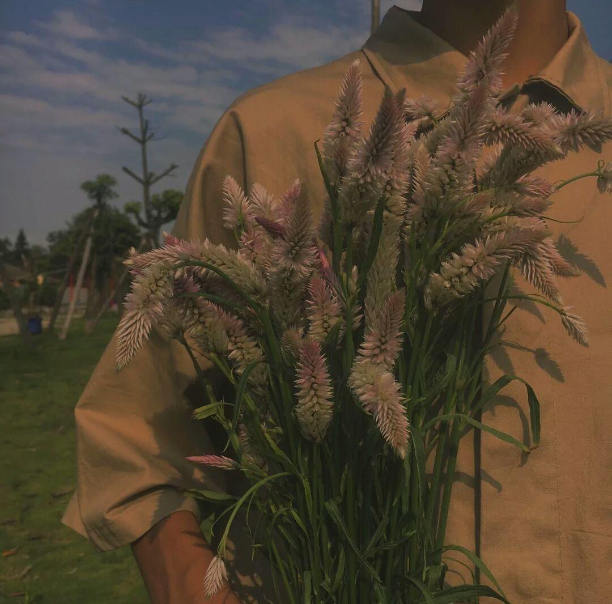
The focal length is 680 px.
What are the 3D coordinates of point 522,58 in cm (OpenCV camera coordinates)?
(43, -49, 135)

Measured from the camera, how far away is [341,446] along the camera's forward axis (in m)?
0.90

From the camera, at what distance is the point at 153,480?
1178 millimetres

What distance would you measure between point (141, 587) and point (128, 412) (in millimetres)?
3366

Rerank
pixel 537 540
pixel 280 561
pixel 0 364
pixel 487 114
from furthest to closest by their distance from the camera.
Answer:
1. pixel 0 364
2. pixel 537 540
3. pixel 280 561
4. pixel 487 114

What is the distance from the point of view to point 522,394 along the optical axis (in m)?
1.13

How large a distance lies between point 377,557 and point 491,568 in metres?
0.33

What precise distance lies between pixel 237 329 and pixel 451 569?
544 mm

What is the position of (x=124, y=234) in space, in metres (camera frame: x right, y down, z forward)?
(-11.04, -4.08, 41.09)

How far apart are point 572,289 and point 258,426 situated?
0.62 meters

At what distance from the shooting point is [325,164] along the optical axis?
33.2 inches

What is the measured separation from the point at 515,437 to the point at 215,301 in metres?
0.56

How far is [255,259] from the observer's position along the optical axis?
0.94 meters

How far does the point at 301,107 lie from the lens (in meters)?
1.30

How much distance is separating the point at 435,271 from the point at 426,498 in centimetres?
33

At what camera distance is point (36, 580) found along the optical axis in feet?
14.0

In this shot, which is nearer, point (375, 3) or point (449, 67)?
point (449, 67)

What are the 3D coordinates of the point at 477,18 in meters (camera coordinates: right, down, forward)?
(0.34, -0.55, 1.32)

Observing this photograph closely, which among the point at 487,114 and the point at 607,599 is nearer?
the point at 487,114

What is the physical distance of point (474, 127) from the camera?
75 centimetres

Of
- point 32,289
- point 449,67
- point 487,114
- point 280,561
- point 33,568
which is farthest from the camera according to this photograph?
point 32,289

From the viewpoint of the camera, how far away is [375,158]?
28.8 inches

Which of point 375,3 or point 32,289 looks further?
point 32,289
